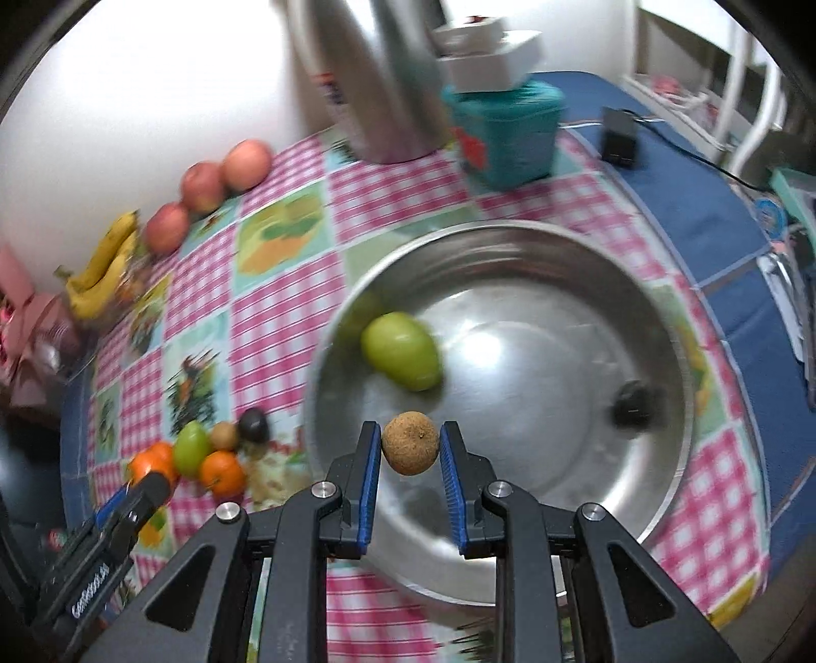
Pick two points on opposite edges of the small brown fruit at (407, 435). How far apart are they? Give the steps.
Real span ≈ 2.7 cm
Endpoints: (397, 415), (425, 471)
Span in pixels = √((425 − 397)² + (471 − 415)²) = 63 px
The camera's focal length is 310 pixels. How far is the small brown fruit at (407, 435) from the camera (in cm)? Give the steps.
Depth = focal length × real span ÷ span in pixels = 310 × 2.7 ÷ 63 = 13.3 cm
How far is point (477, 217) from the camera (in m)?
0.235
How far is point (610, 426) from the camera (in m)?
0.160
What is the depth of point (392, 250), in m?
0.242
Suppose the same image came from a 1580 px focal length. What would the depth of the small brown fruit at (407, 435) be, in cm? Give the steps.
Depth = focal length × real span ÷ span in pixels = 1580 × 2.7 ÷ 63 = 67.7 cm
